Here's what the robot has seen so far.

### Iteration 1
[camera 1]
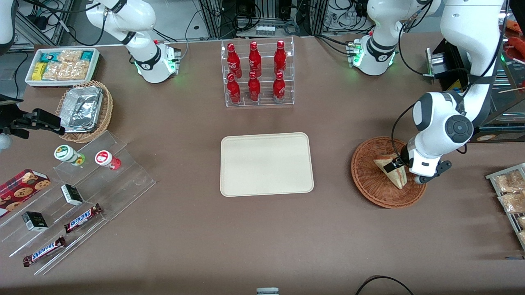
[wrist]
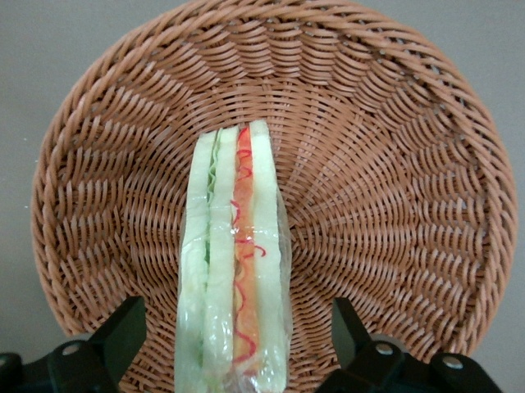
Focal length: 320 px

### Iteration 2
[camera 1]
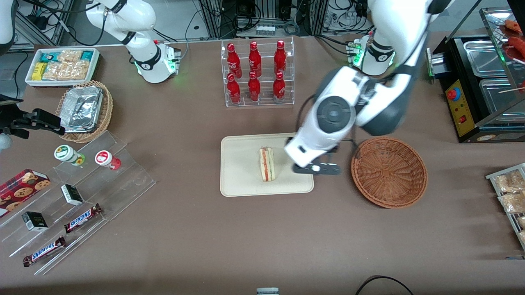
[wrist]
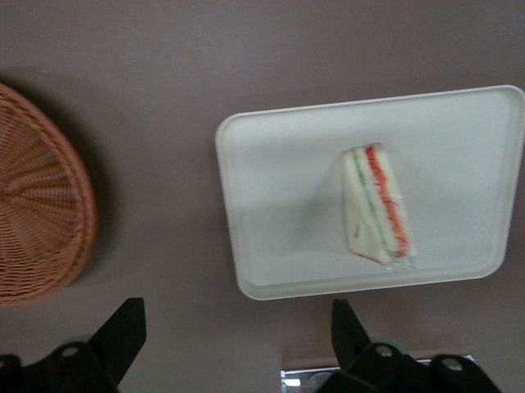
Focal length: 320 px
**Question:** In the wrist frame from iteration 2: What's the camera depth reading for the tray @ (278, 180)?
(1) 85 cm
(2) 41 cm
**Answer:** (2) 41 cm

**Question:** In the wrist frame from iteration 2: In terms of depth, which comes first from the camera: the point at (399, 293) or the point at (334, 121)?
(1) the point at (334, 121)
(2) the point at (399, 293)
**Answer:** (1) the point at (334, 121)

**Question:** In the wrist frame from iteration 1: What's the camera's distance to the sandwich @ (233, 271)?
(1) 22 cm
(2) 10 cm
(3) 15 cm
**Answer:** (3) 15 cm

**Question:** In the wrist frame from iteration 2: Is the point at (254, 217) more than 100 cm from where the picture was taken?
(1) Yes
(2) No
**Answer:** (2) No

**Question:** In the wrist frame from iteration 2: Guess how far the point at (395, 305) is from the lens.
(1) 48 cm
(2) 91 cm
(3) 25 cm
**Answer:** (1) 48 cm

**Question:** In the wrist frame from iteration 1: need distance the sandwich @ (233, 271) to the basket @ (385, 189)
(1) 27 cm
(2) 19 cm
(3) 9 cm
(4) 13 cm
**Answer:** (4) 13 cm

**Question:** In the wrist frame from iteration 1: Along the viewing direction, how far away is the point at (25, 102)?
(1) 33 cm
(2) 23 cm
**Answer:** (2) 23 cm

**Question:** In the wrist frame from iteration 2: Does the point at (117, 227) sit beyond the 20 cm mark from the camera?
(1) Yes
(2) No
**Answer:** (1) Yes

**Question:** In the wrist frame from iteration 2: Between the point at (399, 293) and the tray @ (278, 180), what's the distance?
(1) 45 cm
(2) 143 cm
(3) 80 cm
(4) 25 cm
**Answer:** (4) 25 cm

